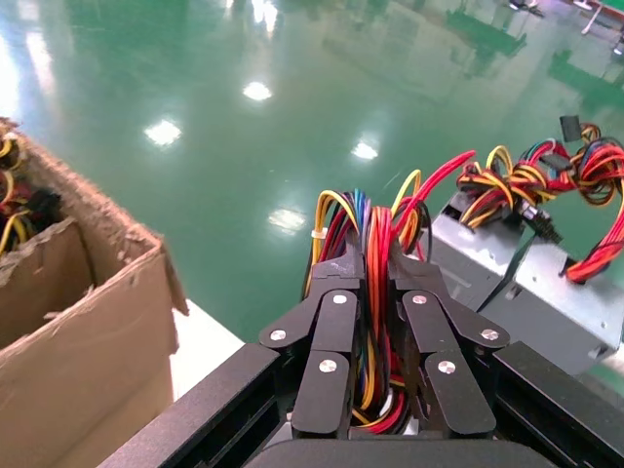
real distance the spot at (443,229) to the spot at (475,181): 0.053 m
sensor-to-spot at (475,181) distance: 0.326 m
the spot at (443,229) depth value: 0.307 m
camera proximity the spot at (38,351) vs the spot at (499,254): the spot at (38,351)
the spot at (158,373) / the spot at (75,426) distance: 0.081 m
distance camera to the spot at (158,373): 0.395 m
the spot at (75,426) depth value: 0.323 m
